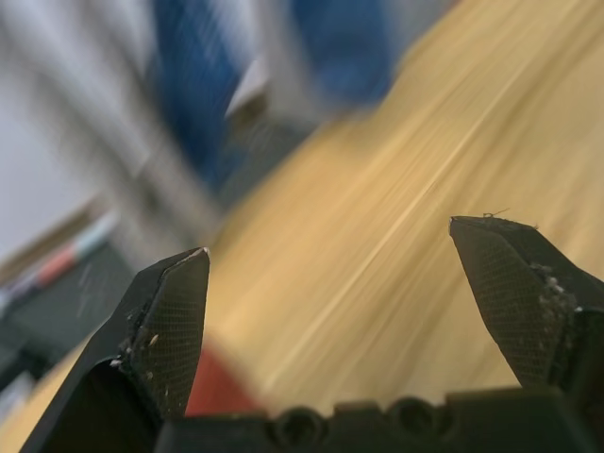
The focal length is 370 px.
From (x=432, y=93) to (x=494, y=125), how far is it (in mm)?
60

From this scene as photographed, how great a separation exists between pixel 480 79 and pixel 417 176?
122 mm

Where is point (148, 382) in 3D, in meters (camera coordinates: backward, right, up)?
(-0.064, -0.026, -0.027)

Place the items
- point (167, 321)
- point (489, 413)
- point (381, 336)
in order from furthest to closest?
1. point (381, 336)
2. point (167, 321)
3. point (489, 413)

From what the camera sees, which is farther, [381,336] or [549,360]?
[381,336]

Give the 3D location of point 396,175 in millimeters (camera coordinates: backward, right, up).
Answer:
(-285, 73, 39)

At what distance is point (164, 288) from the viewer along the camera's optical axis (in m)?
0.074

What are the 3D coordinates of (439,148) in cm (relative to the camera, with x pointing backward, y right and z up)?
(-28.6, 10.7, 5.9)

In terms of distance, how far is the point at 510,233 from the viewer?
8.0cm

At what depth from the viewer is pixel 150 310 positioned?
0.068 metres

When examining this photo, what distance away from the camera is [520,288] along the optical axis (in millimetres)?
72

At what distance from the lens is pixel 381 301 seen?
0.763ft

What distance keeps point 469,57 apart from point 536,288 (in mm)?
342

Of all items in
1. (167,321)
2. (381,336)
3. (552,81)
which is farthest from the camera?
(552,81)

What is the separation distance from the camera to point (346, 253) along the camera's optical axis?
0.256 m

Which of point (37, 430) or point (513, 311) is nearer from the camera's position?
point (37, 430)

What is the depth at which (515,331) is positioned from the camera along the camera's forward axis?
7.6cm

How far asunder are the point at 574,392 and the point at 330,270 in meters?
0.189

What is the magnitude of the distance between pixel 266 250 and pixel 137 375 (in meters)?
0.197

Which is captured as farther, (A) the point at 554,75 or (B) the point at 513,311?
(A) the point at 554,75

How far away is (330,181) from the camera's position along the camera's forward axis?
29.0 cm

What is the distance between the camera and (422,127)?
301 mm

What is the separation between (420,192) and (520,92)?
13.5 cm
